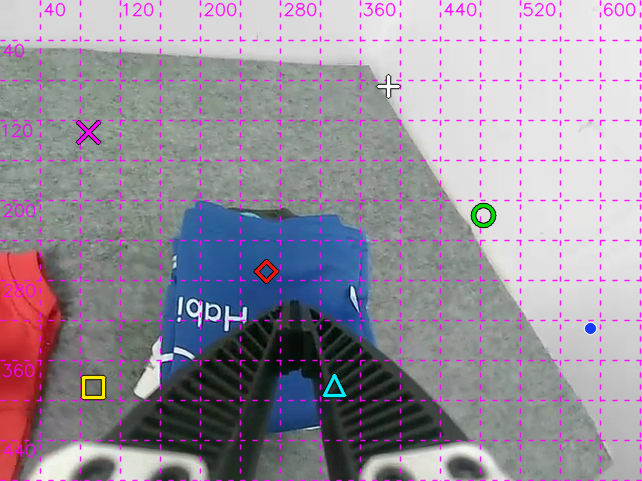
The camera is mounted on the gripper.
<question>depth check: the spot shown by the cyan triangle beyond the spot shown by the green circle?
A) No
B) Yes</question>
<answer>A</answer>
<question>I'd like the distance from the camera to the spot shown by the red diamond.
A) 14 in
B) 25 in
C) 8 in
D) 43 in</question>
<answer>A</answer>
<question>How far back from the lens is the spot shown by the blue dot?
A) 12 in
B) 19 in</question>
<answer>B</answer>
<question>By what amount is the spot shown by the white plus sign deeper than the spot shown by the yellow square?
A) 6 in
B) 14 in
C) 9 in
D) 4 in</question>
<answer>B</answer>
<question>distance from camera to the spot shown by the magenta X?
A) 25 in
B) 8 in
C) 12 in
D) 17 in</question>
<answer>D</answer>
